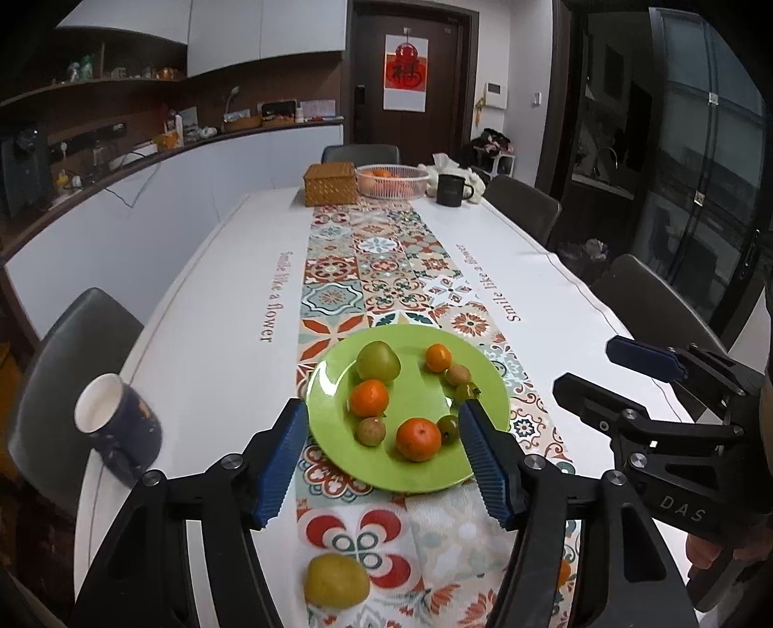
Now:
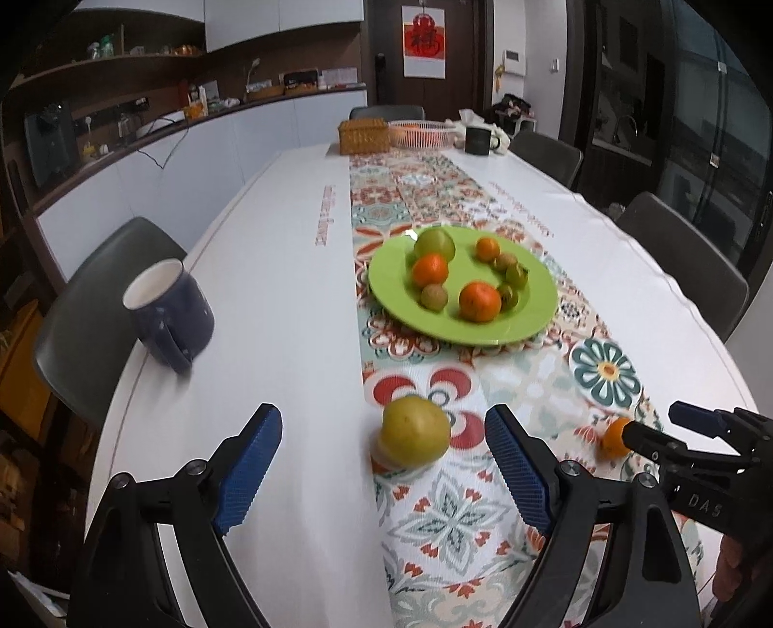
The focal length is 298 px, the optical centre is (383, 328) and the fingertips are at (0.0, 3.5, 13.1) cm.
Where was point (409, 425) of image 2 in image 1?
[328, 589]
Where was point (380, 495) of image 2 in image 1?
[312, 620]
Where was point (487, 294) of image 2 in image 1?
[426, 435]
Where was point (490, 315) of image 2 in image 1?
[426, 458]
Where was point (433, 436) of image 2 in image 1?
[351, 595]
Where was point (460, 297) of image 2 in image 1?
[397, 435]
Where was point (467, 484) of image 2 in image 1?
[389, 616]
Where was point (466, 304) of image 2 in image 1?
[402, 445]
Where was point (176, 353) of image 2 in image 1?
[128, 478]
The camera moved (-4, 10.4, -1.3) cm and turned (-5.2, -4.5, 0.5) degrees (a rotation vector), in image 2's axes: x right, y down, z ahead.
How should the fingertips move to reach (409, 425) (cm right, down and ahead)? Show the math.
In image 1: (328, 589)
Lens distortion: too large to triangulate
Depth ≈ 17.3 cm
Right of the camera ≈ 1.6 cm
Down from the camera ≈ 5.9 cm
From the fingertips = (right, down, depth) - fingertips = (1.6, 5.9, 17.3) - (0.0, 3.5, 13.1) = (1.6, 2.4, 4.2) cm
Between the fingers? no
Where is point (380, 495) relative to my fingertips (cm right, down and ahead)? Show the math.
In image 1: (312, 620)
Lens distortion: too large to triangulate
Depth ≈ 18.2 cm
Right of the camera ≈ -0.2 cm
Down from the camera ≈ 11.5 cm
From the fingertips = (right, down, depth) - fingertips = (-0.2, 11.5, 18.2) - (0.0, 3.5, 13.1) = (-0.2, 8.0, 5.1) cm
Between the fingers? no
